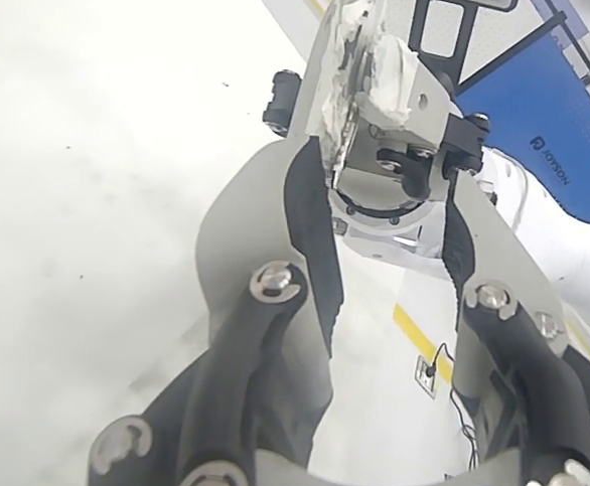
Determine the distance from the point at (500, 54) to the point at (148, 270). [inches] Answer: 116.0
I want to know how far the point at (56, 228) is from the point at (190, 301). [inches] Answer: 3.7
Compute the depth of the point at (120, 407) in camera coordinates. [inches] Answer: 11.6
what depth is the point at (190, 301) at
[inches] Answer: 14.1
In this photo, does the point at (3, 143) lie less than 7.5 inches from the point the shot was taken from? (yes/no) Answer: no
